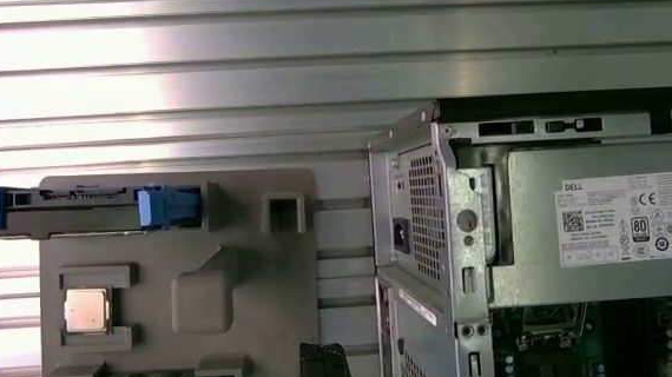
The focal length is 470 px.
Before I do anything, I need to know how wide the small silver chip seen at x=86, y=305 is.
~3.4 centimetres
